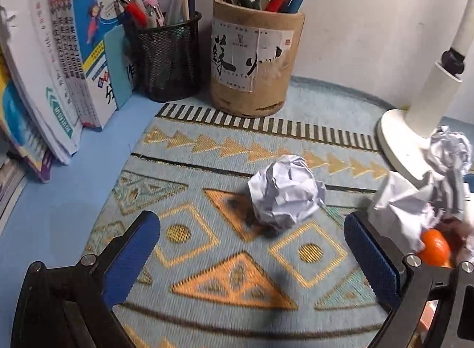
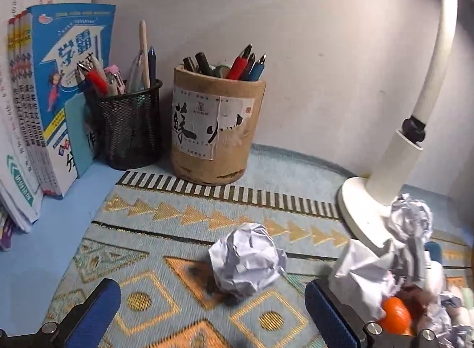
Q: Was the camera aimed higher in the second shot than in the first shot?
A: Yes.
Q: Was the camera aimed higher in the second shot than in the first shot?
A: Yes.
